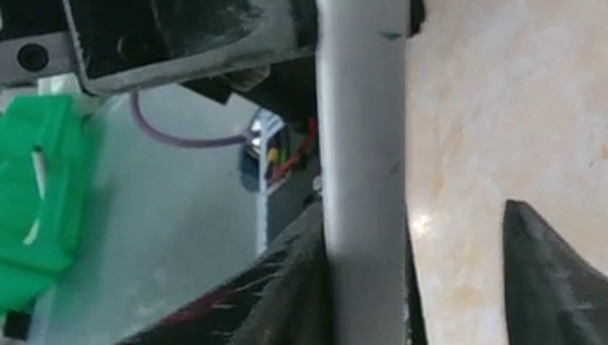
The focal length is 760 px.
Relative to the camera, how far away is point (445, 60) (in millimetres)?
465

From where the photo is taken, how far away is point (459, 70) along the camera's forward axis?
0.45 metres

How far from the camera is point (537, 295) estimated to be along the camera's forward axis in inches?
3.79

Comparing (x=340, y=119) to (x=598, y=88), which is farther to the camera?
(x=598, y=88)

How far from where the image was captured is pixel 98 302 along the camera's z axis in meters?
0.73

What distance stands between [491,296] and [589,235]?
2.38 inches

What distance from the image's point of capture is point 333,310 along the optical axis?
0.382 ft

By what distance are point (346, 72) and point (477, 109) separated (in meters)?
0.33

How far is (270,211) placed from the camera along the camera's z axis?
553 mm

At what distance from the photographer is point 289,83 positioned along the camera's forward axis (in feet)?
1.69

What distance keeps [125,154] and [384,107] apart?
753mm

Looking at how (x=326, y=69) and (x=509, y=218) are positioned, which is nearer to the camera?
(x=326, y=69)

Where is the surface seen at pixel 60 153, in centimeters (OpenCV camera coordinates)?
(-25.6, -2.3, 87.5)

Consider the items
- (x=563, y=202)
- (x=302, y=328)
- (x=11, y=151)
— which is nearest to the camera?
(x=302, y=328)

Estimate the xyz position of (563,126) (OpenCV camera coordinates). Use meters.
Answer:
(0.130, -0.022, 0.364)

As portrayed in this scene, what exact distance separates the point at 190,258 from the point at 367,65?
0.53 meters

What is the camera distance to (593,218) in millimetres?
330

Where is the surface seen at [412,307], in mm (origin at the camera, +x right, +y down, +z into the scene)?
(59, 72, 407)

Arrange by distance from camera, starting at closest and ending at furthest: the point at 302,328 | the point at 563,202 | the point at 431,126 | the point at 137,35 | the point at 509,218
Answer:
the point at 302,328
the point at 509,218
the point at 137,35
the point at 563,202
the point at 431,126

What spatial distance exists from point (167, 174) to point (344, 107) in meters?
0.64

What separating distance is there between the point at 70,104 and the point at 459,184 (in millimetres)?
658

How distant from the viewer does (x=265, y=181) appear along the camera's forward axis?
0.58m

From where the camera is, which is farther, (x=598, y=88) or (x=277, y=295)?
(x=598, y=88)
